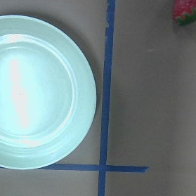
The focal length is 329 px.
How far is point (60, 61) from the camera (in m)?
0.40
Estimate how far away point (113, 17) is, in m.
0.39
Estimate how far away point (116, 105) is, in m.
0.43
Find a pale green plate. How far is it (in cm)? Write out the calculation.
Position in the image: (17, 92)
Opposite edges: (17, 15), (17, 169)
Apparent size = 169 − 15 = 154 px
Physical size ≈ 19.5 cm
Depth = focal length × physical size ÷ apparent size = 329 × 19.5 ÷ 154 = 41.7 cm
